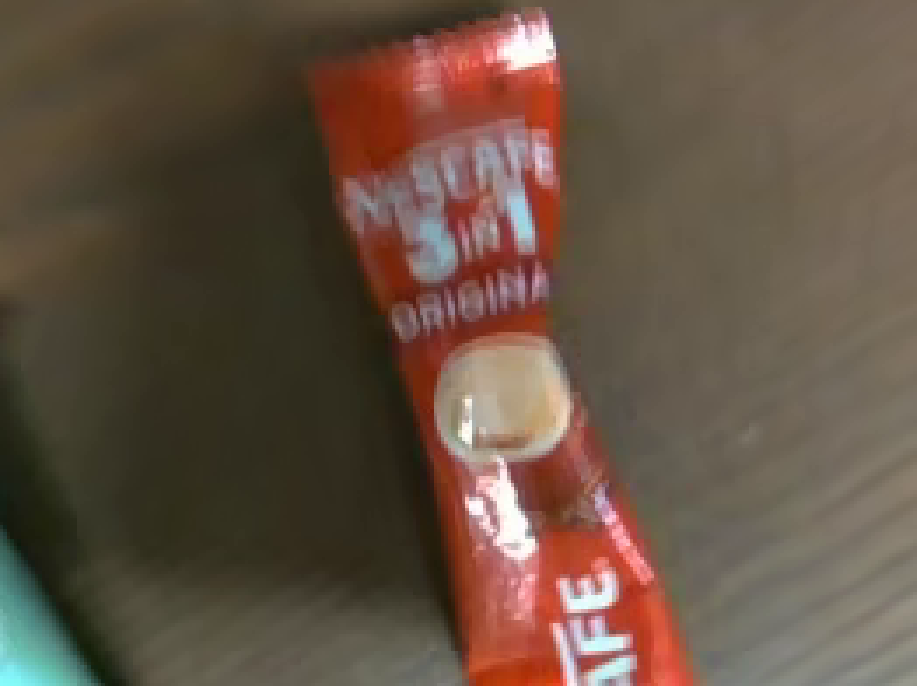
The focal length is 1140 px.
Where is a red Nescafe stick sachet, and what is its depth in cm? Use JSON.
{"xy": [530, 533], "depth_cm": 15.3}
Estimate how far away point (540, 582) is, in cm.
15.4
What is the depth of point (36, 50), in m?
0.182
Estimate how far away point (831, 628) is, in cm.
16.2
